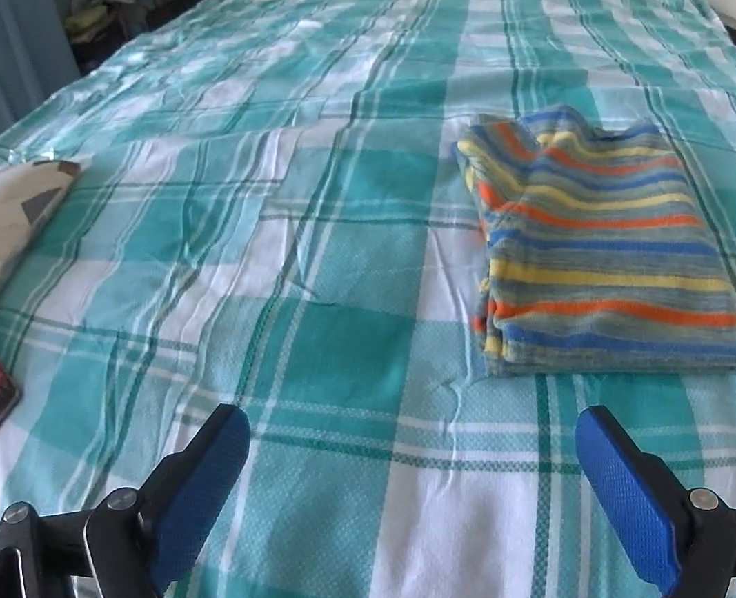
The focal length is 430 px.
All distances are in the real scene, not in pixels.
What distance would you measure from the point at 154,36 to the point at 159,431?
1.21 m

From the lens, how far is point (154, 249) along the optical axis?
326mm

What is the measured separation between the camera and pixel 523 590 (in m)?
0.15

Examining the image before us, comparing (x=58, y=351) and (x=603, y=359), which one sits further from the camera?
(x=58, y=351)

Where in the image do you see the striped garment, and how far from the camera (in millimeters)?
(605, 247), 243 millimeters

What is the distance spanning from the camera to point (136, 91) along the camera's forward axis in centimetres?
61.2

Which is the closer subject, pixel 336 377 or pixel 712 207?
pixel 336 377

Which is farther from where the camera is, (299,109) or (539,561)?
(299,109)

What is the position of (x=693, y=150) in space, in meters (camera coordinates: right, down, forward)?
(0.335, -0.157, 0.327)

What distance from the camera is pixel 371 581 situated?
0.17 meters

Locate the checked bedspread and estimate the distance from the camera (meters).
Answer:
[347, 358], 0.245 meters

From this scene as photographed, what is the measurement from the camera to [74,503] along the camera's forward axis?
0.19m

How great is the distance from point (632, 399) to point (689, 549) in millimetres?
179

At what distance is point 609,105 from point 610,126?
46mm

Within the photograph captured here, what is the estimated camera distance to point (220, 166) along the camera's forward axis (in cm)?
37.9

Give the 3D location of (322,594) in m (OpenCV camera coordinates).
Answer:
(-0.025, 0.140, 0.166)

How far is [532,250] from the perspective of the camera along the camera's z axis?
248 millimetres

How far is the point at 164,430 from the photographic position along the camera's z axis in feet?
0.74

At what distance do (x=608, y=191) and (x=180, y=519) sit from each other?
0.34m
